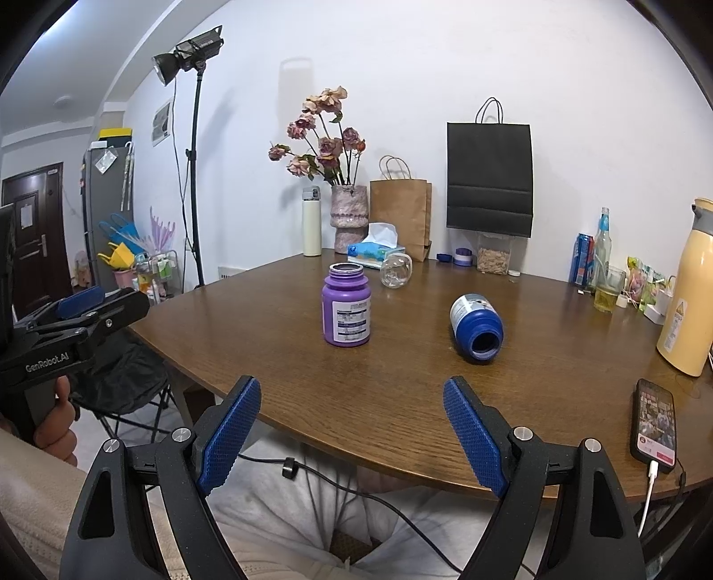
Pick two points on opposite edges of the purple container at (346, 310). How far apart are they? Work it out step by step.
Actual size ≈ 6.1 cm
Edges: (321, 305), (370, 305)
Apparent size = 370 − 321 = 49 px
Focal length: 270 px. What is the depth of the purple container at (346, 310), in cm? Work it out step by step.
Distance = focal length × actual size ÷ apparent size = 270 × 6.1 ÷ 49 = 33.6 cm
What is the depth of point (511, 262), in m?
0.782
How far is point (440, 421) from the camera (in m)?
0.224
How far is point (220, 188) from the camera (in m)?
1.275
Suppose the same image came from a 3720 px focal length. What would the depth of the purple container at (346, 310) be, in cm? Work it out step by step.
Distance = focal length × actual size ÷ apparent size = 3720 × 6.1 ÷ 49 = 463.1 cm
